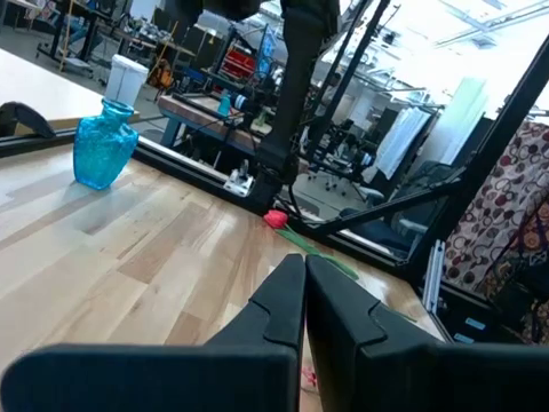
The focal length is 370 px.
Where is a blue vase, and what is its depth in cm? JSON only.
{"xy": [106, 139], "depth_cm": 52.5}
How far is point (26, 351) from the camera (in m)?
0.27
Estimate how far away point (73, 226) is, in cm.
44.1
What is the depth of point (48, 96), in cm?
88.0
